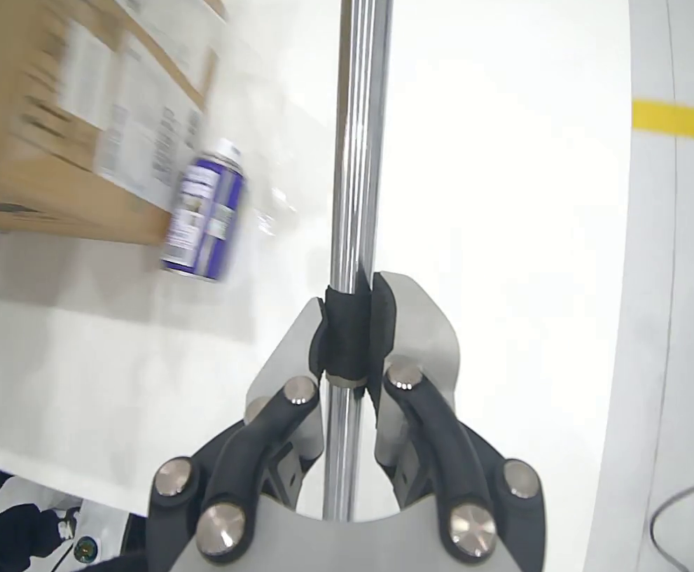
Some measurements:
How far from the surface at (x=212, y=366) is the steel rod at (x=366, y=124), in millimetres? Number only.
262

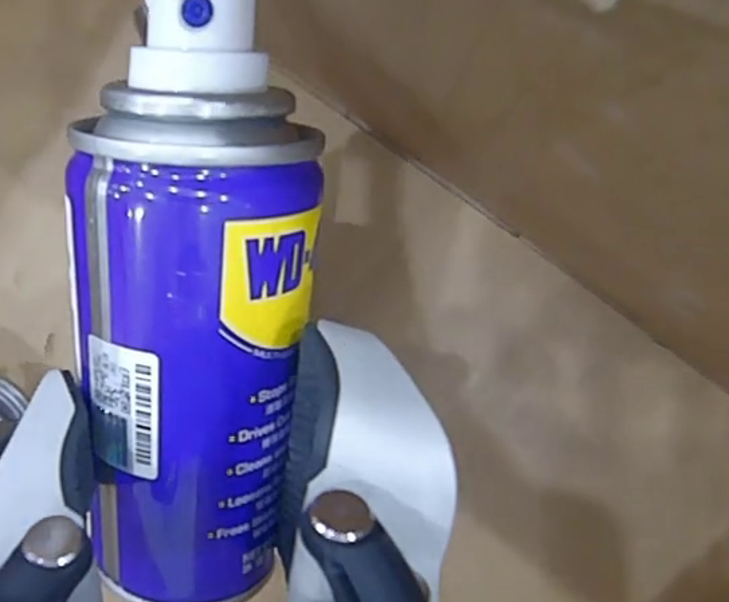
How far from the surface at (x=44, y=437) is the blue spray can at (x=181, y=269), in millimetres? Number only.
36

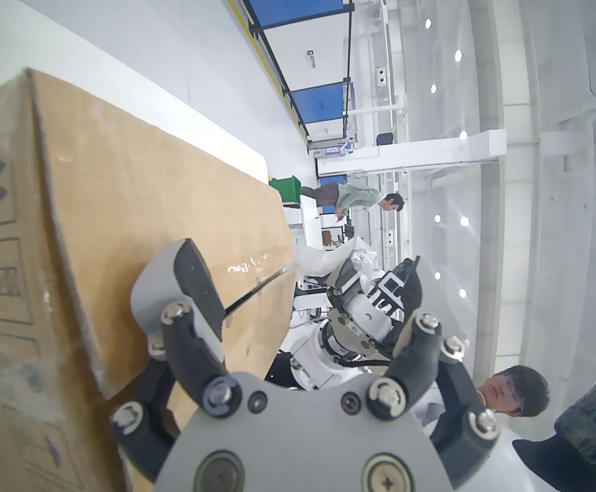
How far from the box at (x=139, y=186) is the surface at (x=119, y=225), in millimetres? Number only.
25

